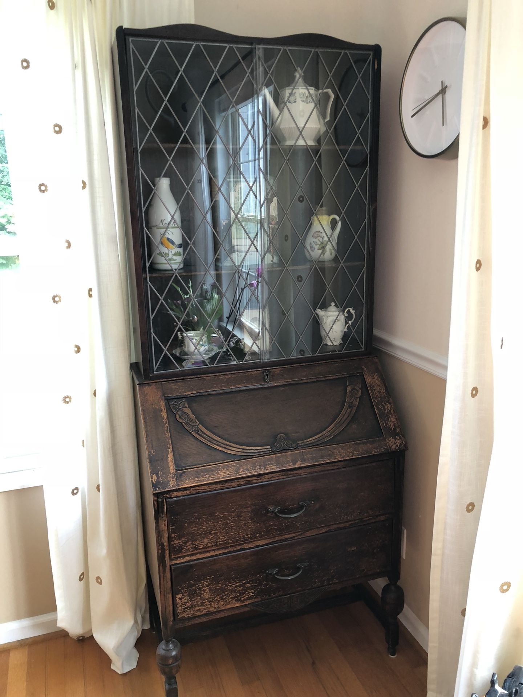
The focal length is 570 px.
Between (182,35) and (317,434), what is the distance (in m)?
1.11

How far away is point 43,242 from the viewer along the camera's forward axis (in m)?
1.57

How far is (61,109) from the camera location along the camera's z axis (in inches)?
59.1

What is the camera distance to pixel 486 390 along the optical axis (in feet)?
4.22

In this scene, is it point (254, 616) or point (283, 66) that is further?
point (254, 616)

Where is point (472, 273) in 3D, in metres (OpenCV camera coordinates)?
(0.46, -0.16, 1.23)

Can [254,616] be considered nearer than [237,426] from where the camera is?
No

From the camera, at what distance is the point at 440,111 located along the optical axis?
1445 millimetres

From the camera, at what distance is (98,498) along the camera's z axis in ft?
5.73

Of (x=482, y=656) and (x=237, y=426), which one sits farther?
(x=237, y=426)

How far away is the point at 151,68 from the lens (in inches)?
56.9

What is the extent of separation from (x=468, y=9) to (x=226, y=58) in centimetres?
63

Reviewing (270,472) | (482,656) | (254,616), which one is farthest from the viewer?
(254,616)

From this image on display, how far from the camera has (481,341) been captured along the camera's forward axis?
4.13 ft

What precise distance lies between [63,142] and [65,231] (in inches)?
9.2

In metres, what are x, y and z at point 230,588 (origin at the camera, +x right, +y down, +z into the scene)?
(-0.09, 0.67, 1.58)

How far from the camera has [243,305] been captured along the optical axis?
1.67 m

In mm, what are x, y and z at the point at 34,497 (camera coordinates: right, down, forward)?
(-735, 482, 1842)

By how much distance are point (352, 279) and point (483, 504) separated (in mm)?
798

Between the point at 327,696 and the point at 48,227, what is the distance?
1.57 m

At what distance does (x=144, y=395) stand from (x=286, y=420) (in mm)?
403

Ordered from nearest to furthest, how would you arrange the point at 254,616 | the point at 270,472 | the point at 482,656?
the point at 482,656
the point at 270,472
the point at 254,616

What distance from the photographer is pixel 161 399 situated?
5.14 ft
